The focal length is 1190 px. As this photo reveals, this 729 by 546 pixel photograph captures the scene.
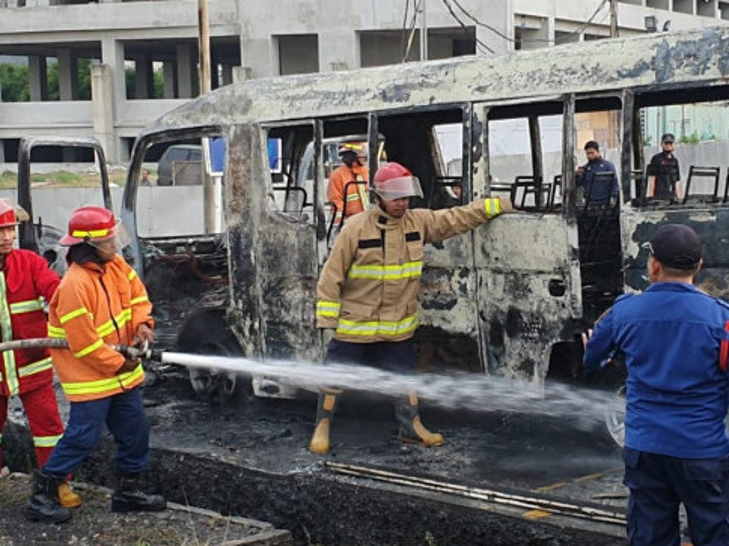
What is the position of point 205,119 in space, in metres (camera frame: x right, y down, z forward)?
(-1.20, -1.17, 9.10)

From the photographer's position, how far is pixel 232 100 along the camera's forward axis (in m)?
8.95

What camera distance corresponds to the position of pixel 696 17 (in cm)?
5120

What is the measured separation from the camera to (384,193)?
7.43 m

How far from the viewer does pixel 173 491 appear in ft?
25.4

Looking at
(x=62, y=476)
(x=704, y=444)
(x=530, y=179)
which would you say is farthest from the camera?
(x=530, y=179)

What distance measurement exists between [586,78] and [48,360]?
11.8 ft

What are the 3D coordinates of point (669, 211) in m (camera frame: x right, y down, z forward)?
(1.75, -0.35, 6.74)

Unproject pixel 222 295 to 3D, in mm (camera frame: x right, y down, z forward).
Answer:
(-1124, 179, 9452)

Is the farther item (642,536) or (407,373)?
(407,373)

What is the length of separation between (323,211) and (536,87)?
1923 millimetres

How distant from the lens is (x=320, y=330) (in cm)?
854

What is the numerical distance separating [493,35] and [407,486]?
102ft

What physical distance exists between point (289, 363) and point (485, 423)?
4.92 feet

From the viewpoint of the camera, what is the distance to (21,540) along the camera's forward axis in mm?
6507

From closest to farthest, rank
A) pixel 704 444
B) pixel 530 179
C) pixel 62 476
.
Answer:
pixel 704 444
pixel 62 476
pixel 530 179

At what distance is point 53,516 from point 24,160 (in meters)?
3.99

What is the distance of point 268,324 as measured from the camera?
8859 mm

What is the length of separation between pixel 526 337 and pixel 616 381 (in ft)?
2.24

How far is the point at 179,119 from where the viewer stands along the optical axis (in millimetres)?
9280

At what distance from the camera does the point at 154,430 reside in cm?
880

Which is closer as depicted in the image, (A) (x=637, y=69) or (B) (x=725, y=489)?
(B) (x=725, y=489)

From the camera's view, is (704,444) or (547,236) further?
(547,236)
